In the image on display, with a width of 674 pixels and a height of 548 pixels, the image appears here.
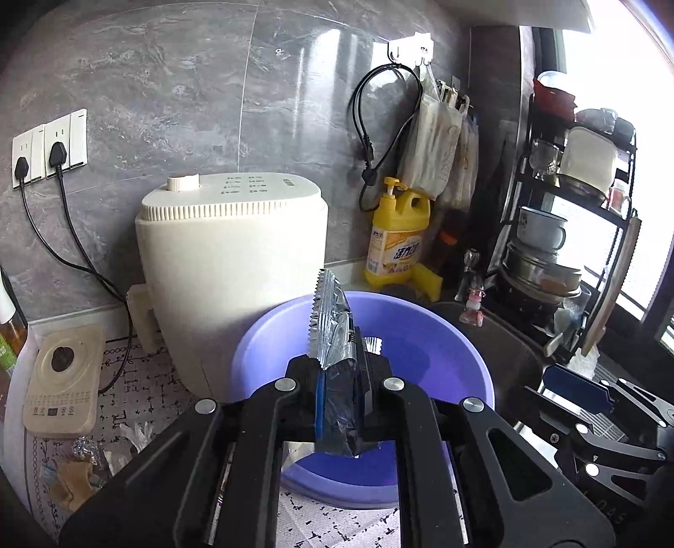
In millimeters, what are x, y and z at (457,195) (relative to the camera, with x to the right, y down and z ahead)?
(293, -181, 558)

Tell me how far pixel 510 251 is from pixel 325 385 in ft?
2.030

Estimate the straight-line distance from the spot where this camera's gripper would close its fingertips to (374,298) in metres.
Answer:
0.129

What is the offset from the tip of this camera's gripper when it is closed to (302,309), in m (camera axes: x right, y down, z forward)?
(-0.031, 0.000, 0.102)

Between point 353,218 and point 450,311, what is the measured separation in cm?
31.2

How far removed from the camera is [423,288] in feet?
1.899

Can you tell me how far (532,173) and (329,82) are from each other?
0.483 m

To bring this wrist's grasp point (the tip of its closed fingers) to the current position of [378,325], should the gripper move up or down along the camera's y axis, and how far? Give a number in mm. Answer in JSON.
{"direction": "down", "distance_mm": 22}

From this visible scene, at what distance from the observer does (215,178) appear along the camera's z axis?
29.8 centimetres

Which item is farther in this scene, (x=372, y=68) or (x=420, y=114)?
(x=420, y=114)

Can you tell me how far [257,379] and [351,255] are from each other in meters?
0.440

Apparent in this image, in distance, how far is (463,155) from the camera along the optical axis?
515mm

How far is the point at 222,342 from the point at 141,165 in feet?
0.972

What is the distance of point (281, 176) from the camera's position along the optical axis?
0.323m

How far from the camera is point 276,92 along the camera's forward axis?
13.59 inches

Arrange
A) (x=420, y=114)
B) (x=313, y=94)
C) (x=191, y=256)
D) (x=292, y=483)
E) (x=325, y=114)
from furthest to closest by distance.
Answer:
(x=420, y=114) → (x=325, y=114) → (x=313, y=94) → (x=191, y=256) → (x=292, y=483)

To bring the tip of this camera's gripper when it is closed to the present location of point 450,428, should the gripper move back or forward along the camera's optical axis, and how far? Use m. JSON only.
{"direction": "back", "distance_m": 0.066}

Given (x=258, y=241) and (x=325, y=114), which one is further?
(x=325, y=114)

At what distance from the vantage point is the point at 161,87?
243 mm

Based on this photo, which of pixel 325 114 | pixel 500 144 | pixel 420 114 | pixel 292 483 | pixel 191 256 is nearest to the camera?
pixel 292 483

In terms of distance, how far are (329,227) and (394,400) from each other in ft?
1.541

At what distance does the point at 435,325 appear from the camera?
0.230 metres

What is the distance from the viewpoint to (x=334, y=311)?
11.8cm

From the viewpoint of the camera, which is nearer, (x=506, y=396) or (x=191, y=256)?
(x=191, y=256)

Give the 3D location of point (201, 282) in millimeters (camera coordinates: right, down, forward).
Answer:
(-113, 10, 198)

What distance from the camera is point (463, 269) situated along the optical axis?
1.827 feet

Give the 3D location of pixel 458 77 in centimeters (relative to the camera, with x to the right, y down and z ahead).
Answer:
(33.8, -52.9, 50.6)
